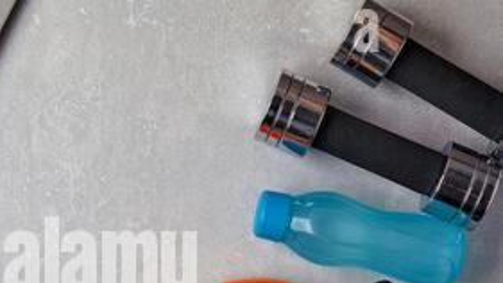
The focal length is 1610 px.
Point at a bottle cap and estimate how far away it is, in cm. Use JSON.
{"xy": [274, 215], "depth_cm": 128.7}
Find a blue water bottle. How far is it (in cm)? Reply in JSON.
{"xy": [364, 237], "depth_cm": 131.3}
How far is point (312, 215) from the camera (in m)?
1.30
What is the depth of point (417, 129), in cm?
133.2
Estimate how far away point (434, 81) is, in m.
1.30
